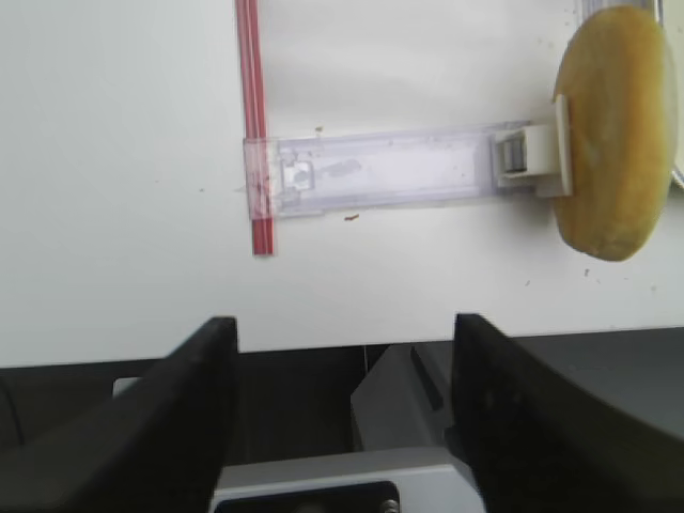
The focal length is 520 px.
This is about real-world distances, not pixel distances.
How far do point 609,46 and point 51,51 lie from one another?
245mm

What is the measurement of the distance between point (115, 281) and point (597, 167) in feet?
0.724

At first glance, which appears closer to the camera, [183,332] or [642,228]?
[642,228]

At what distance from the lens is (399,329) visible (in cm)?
26.2

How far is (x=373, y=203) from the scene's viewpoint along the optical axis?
25.9 centimetres

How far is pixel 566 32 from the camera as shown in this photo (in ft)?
0.837

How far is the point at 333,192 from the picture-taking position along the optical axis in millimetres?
259

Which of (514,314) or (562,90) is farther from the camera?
(514,314)

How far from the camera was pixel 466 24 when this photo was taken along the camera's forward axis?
25.5cm

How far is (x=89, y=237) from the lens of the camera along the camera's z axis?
0.260 m

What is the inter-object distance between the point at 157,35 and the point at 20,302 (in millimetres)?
148

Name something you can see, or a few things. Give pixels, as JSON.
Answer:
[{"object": "clear plastic strip", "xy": [374, 172]}]

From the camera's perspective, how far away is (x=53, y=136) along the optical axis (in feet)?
0.846

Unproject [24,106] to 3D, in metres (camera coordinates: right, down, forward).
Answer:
(-0.156, -0.061, 0.257)

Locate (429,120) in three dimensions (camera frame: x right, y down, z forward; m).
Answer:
(0.042, -0.055, 0.257)

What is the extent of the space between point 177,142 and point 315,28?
8.7 centimetres

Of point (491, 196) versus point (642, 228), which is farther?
point (491, 196)

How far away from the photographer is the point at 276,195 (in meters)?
0.259
